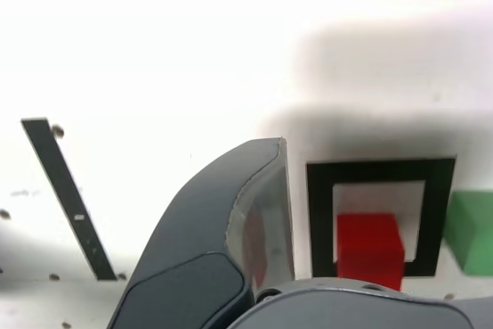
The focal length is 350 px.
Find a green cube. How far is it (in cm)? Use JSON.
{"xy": [490, 231], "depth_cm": 20.2}
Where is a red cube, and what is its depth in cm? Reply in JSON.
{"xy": [367, 243], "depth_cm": 22.2}
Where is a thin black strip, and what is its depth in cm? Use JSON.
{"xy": [69, 197], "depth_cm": 26.2}
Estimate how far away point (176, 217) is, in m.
0.086
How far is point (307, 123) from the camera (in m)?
0.219
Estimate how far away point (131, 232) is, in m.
0.274
